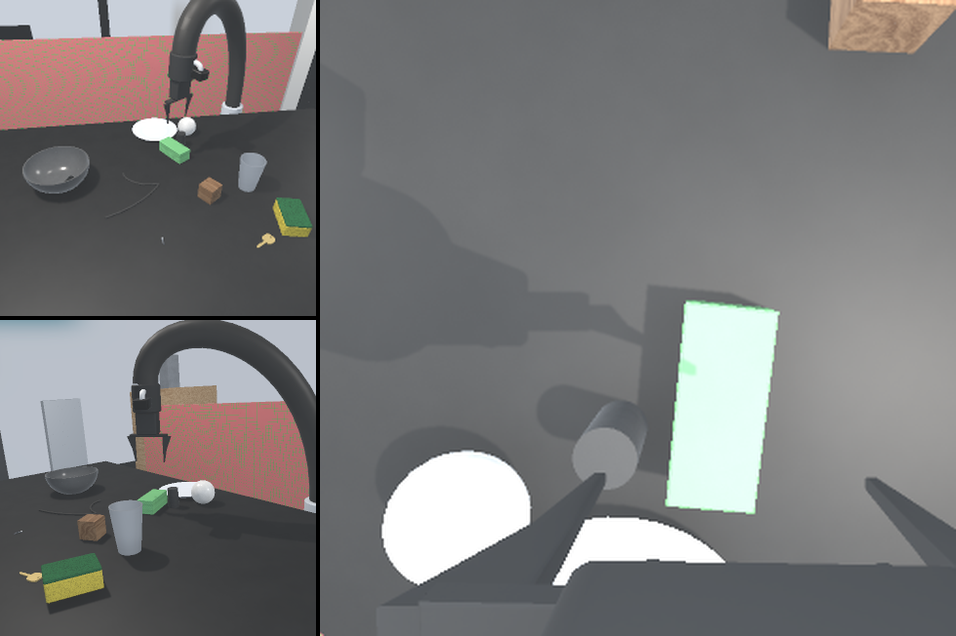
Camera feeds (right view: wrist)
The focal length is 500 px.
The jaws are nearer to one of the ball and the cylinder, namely the cylinder.
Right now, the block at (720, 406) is 0.094 meters from the gripper tips.
